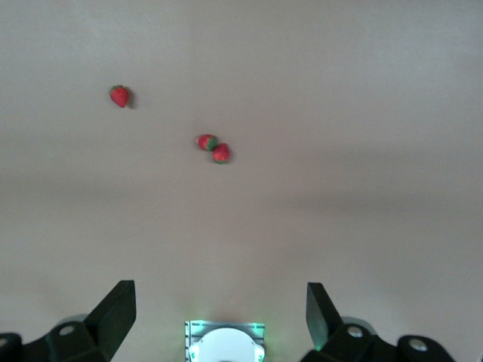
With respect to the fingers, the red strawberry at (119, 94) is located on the left.
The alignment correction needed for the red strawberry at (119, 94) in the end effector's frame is 0.200 m left and 0.171 m up.
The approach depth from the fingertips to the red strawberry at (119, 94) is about 0.363 m.
